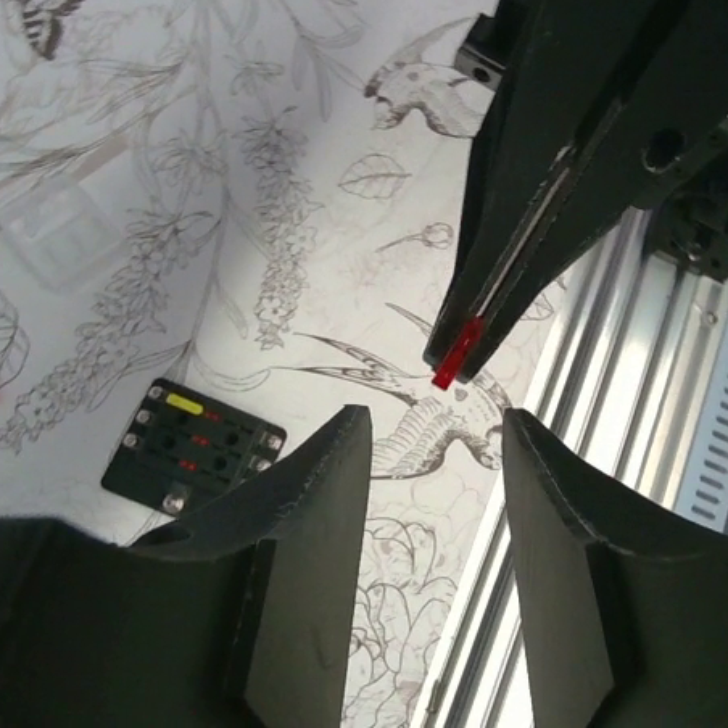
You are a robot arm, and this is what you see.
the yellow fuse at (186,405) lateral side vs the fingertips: left
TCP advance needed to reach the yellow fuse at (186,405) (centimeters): 11.6
